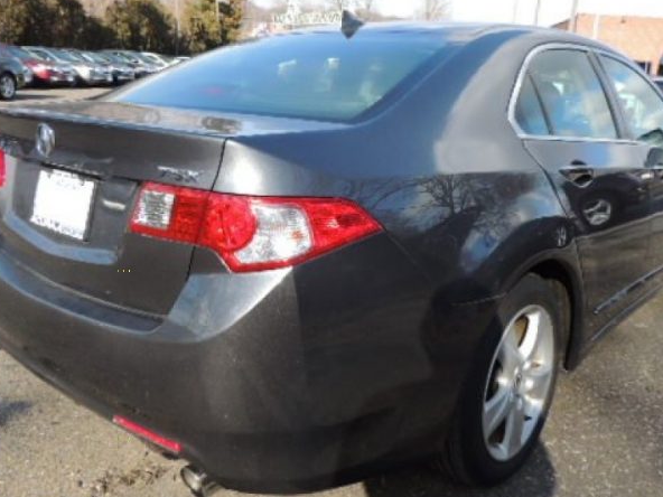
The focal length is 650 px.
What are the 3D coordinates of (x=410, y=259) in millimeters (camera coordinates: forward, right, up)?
(1777, 217, -29)

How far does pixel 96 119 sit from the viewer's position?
6.34 feet

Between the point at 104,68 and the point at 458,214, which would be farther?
the point at 104,68

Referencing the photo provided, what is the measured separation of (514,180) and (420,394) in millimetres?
803

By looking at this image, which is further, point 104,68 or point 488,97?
point 104,68

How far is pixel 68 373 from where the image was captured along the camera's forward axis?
6.37 ft

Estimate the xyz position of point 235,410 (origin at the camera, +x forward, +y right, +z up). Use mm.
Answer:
(1636, -238, -401)

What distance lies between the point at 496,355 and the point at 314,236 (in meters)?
0.90

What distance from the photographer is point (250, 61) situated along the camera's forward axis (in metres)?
2.71

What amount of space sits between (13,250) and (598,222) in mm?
2208

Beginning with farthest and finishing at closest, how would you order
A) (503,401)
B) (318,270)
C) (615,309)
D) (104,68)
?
(104,68) > (615,309) > (503,401) > (318,270)

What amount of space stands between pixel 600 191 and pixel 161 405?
6.32 feet

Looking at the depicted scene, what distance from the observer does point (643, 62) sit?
46965 millimetres

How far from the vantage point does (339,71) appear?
240 cm

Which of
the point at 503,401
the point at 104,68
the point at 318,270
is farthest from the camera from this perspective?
the point at 104,68

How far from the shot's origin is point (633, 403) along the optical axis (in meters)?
2.95

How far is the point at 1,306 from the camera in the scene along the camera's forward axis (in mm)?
2173

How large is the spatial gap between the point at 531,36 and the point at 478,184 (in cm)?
98

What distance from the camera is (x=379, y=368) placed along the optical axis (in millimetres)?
1745

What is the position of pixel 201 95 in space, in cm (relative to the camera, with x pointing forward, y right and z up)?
(239, -49, 57)

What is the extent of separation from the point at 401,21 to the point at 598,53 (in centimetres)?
98

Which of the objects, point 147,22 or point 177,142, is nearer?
point 177,142

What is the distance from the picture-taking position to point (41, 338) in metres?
2.00
